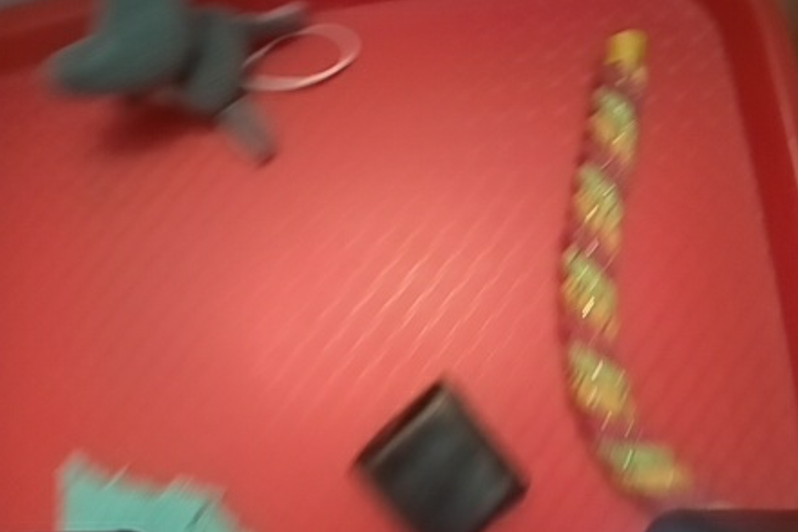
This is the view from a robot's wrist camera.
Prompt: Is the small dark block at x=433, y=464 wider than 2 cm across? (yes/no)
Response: Yes

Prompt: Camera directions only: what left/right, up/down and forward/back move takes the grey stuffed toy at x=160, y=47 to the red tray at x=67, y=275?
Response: Left by 4.9 cm; down by 6.6 cm; forward by 4.0 cm

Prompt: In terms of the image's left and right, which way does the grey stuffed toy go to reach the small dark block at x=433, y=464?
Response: Right

